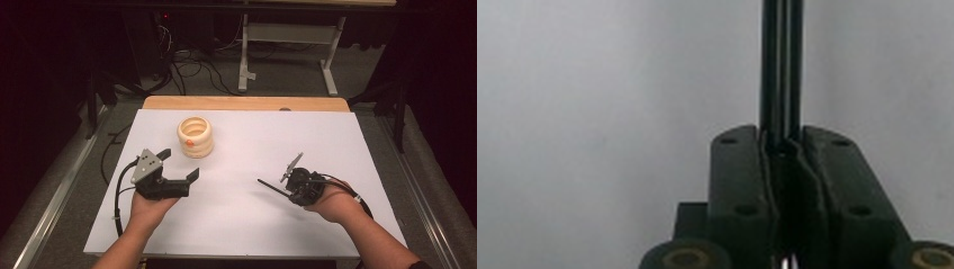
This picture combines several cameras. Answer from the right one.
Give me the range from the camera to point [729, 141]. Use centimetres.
9.8 centimetres

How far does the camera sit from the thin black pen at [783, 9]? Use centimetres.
8.6 centimetres

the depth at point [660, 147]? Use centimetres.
14.2 centimetres

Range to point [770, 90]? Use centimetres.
8.9 centimetres

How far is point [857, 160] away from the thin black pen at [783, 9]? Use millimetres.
27 millimetres

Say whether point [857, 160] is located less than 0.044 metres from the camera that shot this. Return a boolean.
false

